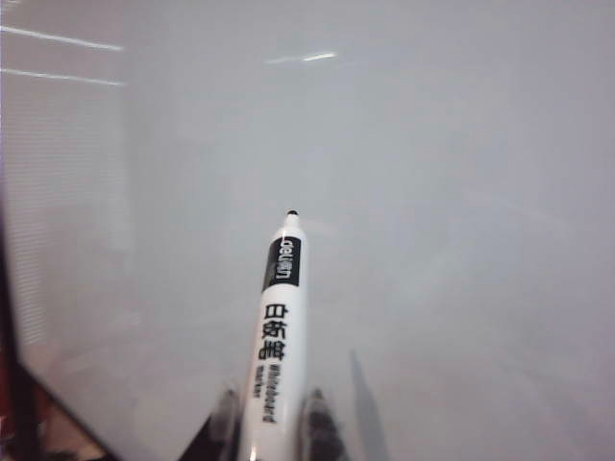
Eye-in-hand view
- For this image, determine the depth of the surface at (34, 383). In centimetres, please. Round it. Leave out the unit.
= 74
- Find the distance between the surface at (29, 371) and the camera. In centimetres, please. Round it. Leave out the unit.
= 73
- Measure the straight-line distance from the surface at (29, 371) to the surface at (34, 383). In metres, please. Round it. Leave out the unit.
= 0.03
